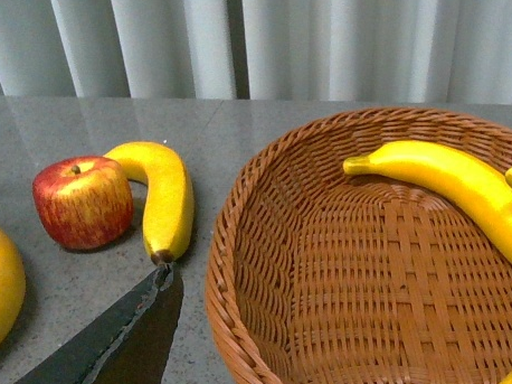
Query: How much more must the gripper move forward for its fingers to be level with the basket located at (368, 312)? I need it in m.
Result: 0.123 metres
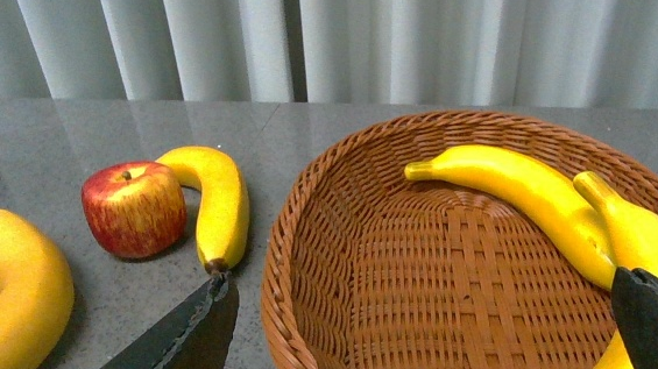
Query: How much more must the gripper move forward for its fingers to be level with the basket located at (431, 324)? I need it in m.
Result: 0.123 metres
